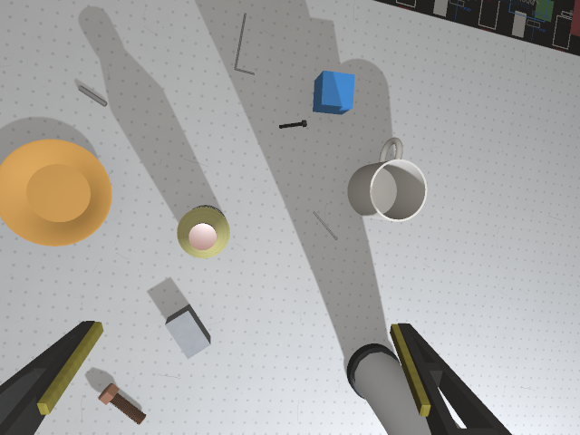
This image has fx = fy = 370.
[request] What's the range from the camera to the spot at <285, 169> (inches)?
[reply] 22.4 inches
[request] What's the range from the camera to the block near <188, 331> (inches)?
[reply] 20.5 inches
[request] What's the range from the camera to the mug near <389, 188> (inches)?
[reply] 23.7 inches
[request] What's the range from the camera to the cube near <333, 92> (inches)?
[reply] 20.8 inches
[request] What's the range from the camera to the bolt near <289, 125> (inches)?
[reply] 22.0 inches
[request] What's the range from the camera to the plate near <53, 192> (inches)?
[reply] 19.7 inches
